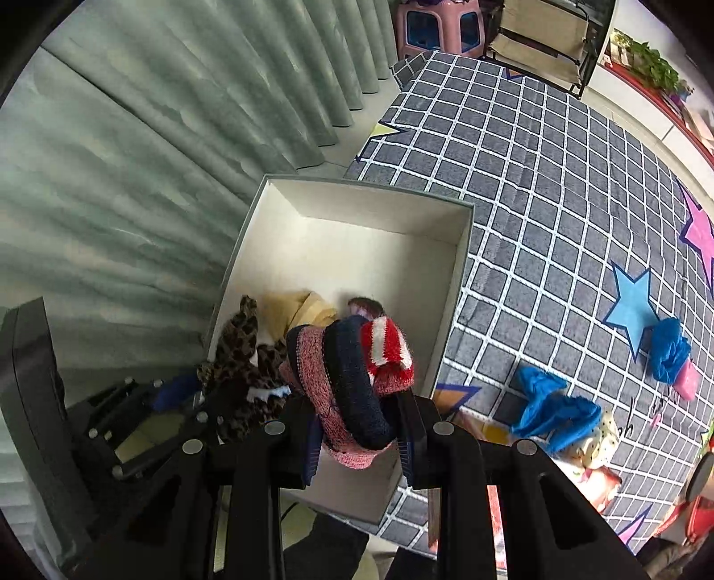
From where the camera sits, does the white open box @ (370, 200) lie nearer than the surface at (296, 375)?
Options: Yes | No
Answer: No
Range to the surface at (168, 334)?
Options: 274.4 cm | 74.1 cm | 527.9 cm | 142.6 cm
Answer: 74.1 cm
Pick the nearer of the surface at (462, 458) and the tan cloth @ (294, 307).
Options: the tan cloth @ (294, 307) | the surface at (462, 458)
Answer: the surface at (462, 458)
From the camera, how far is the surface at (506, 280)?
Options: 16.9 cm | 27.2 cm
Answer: 27.2 cm
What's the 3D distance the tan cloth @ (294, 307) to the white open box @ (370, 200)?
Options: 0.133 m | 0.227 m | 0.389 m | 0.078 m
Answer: 0.133 m
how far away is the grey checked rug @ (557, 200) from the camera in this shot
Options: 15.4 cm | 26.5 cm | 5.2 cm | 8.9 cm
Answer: 26.5 cm
